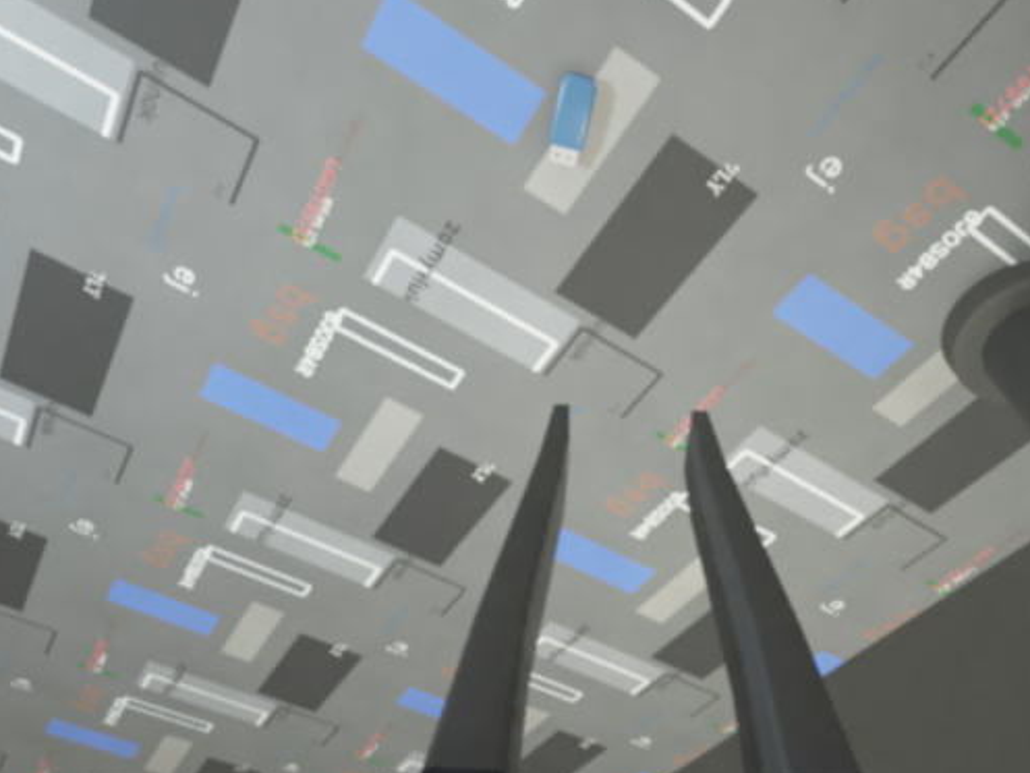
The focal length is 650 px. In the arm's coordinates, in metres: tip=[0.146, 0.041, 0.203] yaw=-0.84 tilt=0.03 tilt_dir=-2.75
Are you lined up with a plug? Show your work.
Plug: at (570, 119)
Where the gripper would land: (625, 185)
Error right in the picture ≈ -0.029 m
Error up in the picture ≈ 0.037 m
Picture right, in the arm's axes = (cos(yaw), sin(yaw)) = (cos(-0.84), sin(-0.84)) = (0.667, -0.745)
Picture up, in the arm's axes = (-sin(yaw), cos(yaw)) = (0.745, 0.667)
Move = error right × picture right + error up × picture up = -0.029 × (0.667, -0.745) + 0.037 × (0.745, 0.667) = (0.008, 0.046) m
Target = tip + move = (0.146, 0.041) + (0.008, 0.046) = (0.154, 0.087) m
Length of the move = √(0.008² + 0.046²) = 0.047 m
Lined up (within 0.02 m)? 0.047 ≥ 0.02, so no
